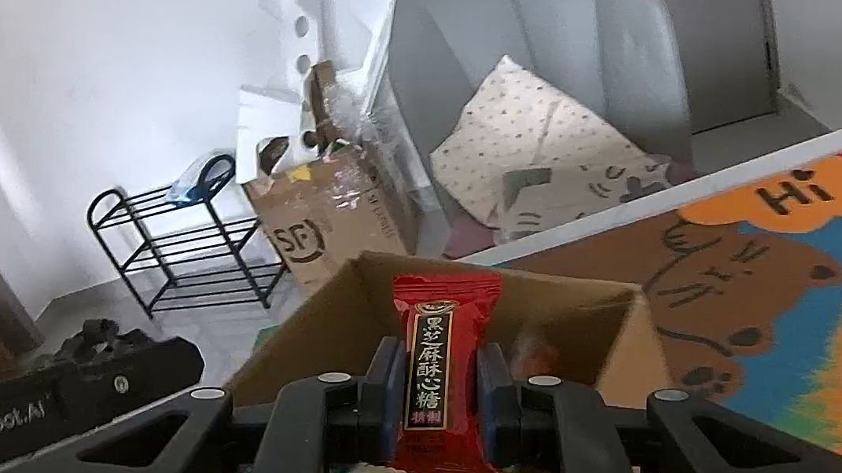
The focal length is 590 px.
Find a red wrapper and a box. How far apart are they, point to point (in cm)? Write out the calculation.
Red wrapper: at (443, 313), depth ≈ 13.6 cm
Box: at (339, 207), depth ≈ 171.3 cm
Difference across the image ≈ 31.5 cm
Depth difference = 171.3 − 13.6 = 157.7 cm
Distance = √(difference across the image² + depth difference²) = √(31.5² + 157.7²) = 160.8 cm
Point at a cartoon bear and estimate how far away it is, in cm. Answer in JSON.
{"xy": [714, 284], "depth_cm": 34.1}
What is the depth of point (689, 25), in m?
1.779
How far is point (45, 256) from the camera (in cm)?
220.3
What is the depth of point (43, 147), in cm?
195.6
